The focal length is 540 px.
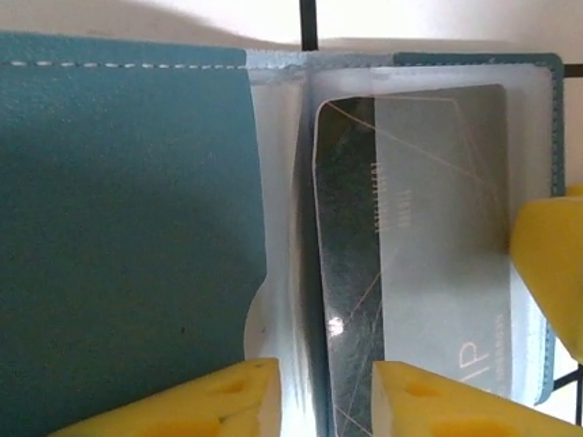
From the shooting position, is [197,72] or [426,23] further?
[426,23]

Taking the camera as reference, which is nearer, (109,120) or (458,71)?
(109,120)

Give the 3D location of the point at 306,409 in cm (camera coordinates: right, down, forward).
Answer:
(0.3, 4.1, 11.8)

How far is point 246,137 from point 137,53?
0.077ft

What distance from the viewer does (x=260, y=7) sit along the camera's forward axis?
4.08 inches

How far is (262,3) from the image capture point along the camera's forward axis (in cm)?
10.4

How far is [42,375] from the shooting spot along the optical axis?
8.3 cm

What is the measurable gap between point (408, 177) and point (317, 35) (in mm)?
35

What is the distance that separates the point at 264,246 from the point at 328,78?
0.04 metres

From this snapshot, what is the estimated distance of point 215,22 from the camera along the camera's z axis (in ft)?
0.33

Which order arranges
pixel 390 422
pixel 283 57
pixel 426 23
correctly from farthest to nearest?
pixel 426 23 → pixel 283 57 → pixel 390 422

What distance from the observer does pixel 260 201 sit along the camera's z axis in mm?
101

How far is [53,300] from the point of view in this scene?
0.272ft

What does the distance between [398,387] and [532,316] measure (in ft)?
0.26

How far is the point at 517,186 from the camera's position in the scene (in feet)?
0.43

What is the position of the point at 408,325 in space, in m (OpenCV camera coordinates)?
(0.026, 0.023, 0.118)

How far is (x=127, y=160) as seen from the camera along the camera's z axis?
0.283 feet

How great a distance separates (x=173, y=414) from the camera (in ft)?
0.24

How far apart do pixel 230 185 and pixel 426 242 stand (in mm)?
46

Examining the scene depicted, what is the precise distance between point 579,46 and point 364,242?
99 mm

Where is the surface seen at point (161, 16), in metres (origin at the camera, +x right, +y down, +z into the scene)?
(-0.023, -0.036, 0.095)

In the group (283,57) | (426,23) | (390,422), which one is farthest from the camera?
(426,23)

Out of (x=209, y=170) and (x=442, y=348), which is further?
(x=442, y=348)
